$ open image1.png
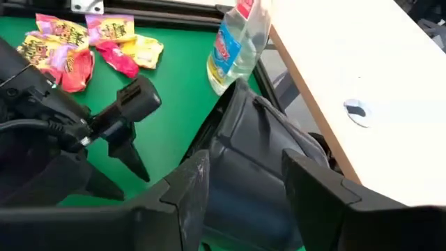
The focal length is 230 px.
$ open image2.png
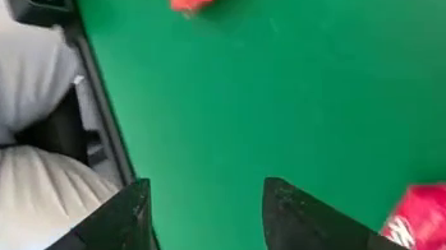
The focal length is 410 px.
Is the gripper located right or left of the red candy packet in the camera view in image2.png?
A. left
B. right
A.

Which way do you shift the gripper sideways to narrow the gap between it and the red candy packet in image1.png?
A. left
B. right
A.

